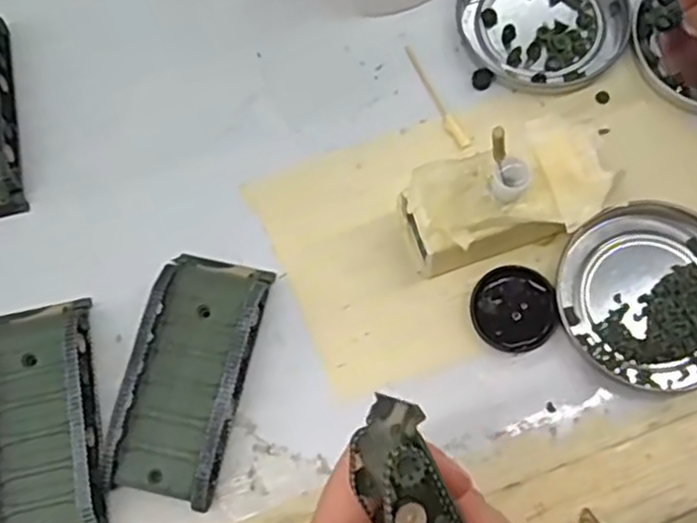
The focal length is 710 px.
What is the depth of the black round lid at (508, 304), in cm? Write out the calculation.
Edge pixels: (469, 310), (558, 311)
True span ≈ 3.7 cm
Span in the image = √((558 - 469)² + (311 - 310)²) = 89 px
Depth = focal length × true span / span in the image = 710 × 3.7 / 89 = 29.5 cm
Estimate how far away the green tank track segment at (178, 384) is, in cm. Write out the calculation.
Edge pixels: (217, 261), (152, 493)
True span ≈ 9.7 cm
Span in the image = √((217 - 152)² + (493 - 261)²) = 241 px
Depth = focal length × true span / span in the image = 710 × 9.7 / 241 = 28.6 cm
